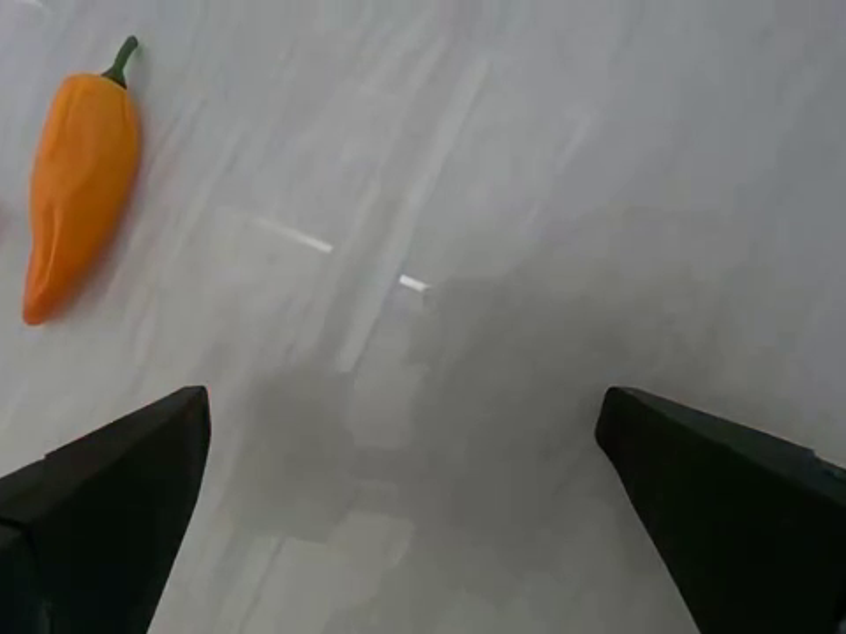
Getting the TCP in line with the orange pepper located at x=80, y=175 takes 6.9 centimeters left and 4.4 centimeters up.
The distance between the lens and the orange pepper located at x=80, y=175 is 12.1 centimeters.
